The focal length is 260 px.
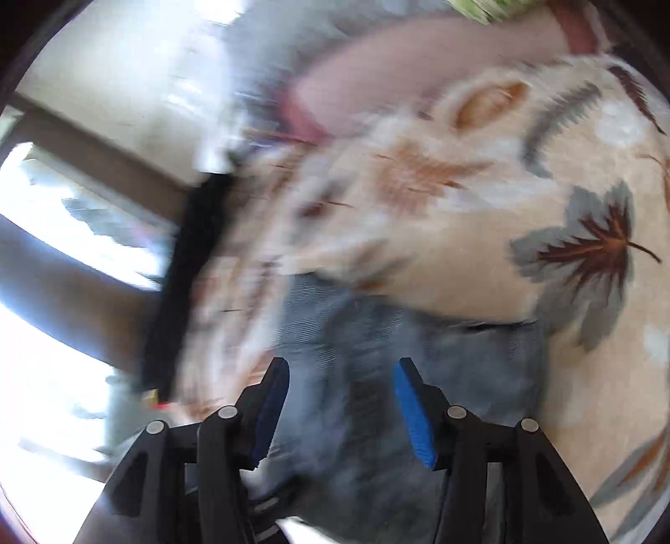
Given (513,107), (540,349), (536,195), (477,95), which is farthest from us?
(477,95)

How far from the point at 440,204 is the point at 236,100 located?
59.1 centimetres

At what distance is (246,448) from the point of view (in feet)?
0.206

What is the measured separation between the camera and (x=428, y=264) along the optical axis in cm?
21.9

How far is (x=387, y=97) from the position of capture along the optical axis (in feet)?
1.320

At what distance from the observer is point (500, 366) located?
144 mm

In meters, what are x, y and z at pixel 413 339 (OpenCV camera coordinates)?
(0.057, 0.035, 0.188)

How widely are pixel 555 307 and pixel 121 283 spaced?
1413 millimetres

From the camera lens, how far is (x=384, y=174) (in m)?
0.309

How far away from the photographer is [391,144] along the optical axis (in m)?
0.327

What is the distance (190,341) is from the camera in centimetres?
52.5

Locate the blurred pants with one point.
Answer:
(398, 356)

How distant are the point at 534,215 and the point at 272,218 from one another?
1.455 ft

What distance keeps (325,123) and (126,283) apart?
1.126 m

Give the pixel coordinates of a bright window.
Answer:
[52, 217]

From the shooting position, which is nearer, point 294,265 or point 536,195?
point 536,195

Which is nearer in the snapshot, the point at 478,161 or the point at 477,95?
the point at 478,161

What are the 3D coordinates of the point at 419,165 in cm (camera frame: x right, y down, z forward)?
(9.8, -15.5, 27.2)

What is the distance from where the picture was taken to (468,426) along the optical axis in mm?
66
